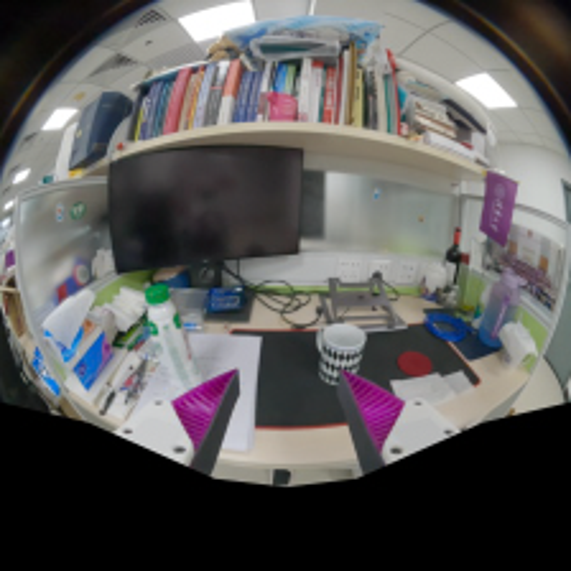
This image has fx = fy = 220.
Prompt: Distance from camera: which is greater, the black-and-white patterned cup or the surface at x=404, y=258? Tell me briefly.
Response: The more distant is the surface at x=404, y=258.

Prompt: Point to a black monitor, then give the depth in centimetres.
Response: x=205, y=210, 55.0 cm

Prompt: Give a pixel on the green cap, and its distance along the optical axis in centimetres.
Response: x=156, y=294, 30.9 cm

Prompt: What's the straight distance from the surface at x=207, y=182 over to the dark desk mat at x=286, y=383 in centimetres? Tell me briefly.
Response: About 52.4 cm.

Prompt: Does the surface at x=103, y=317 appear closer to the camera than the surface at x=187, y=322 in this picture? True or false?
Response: true

